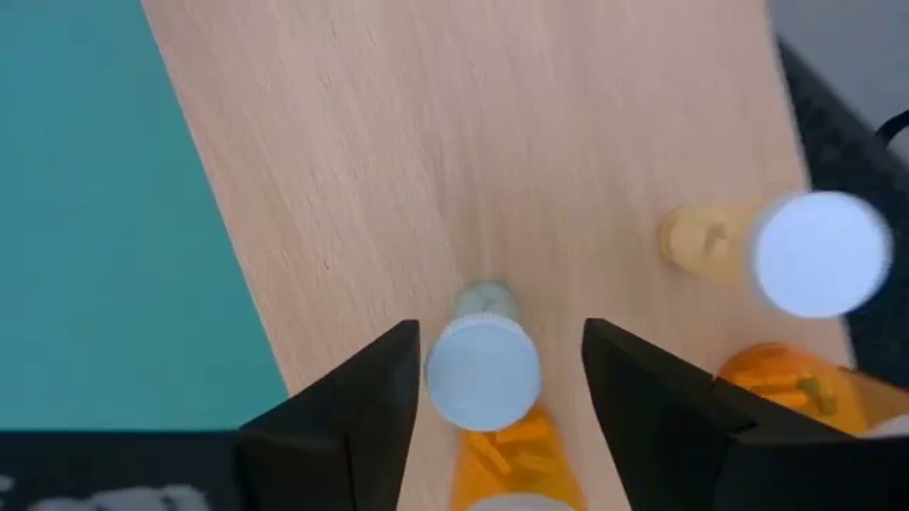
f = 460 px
Operator: I want to know the distance between the gripper fingertips and the white cap at column 821, row 243.
Robot: ~0.069 m
